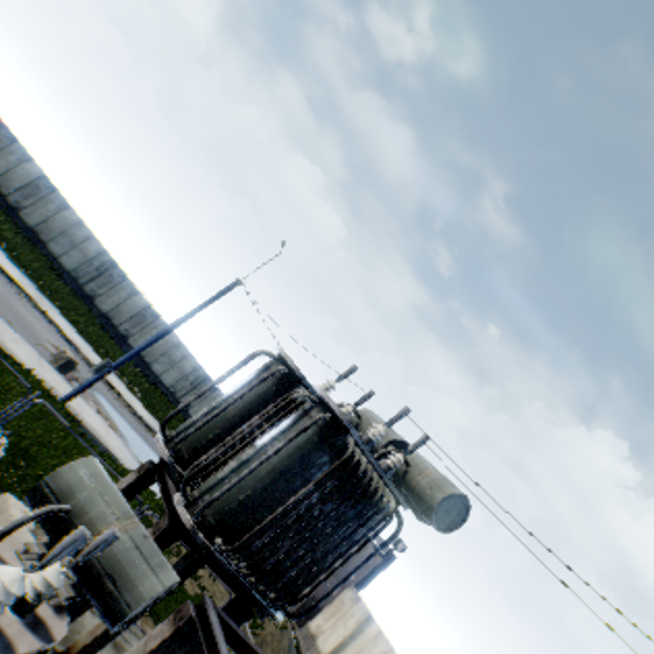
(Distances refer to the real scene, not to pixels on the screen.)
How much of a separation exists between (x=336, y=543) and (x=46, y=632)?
549 centimetres

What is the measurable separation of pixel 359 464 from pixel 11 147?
138 ft

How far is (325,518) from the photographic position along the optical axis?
35.1 ft

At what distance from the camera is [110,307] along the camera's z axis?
50.2 metres

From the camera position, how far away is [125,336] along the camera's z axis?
51016mm

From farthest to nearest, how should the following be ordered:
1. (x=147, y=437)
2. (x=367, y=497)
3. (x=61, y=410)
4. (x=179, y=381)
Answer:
(x=179, y=381), (x=147, y=437), (x=61, y=410), (x=367, y=497)

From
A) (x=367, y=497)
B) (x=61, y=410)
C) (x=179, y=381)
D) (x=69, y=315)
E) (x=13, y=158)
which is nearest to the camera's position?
(x=367, y=497)

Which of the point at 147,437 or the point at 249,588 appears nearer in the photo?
the point at 249,588

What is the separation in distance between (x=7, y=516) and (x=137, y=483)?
9.24ft

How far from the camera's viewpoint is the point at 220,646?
847 cm

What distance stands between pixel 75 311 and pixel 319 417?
35.9 metres

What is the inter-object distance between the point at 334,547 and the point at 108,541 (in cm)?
486

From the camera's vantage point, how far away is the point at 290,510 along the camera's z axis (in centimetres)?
1110

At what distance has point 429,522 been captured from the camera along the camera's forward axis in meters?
12.1

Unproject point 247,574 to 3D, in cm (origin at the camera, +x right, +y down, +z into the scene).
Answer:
(-112, 375, 1064)

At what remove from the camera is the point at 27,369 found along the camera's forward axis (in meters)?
25.6

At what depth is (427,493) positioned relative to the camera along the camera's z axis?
12093 millimetres

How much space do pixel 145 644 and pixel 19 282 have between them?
29.2 metres

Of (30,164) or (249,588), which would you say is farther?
(30,164)

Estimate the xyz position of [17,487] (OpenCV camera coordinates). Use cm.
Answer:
(-729, 384, 1778)

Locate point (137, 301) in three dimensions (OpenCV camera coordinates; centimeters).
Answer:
(-1318, -197, 5064)

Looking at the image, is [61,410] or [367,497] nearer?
[367,497]

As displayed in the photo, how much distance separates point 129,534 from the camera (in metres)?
7.87
